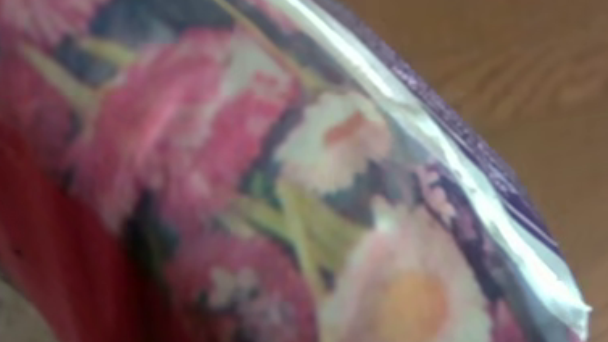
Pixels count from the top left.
For this image, determine the depth of the spot at pixel (589, 171). A rough figure will do. Don't use digits.
sixty-one centimetres
Tell me the distance from the viewpoint to the spot at pixel (400, 7). A rough figure will do. Don't use digits.
forty-one centimetres
Give me the depth of the spot at pixel (507, 131). A rough figure will do. Don't use digits.
fifty centimetres
Can you tell how far the spot at pixel (553, 95) is from the camera? A rough figure will do. Don't use digits.
fifty-six centimetres
Which is nearer to us in this shot, the spot at pixel (607, 192) or the spot at pixel (492, 110)?
the spot at pixel (492, 110)
Compute the depth of the spot at pixel (570, 234) in camera coordinates. A rough figure will do. Don't use digits.
fifty-eight centimetres
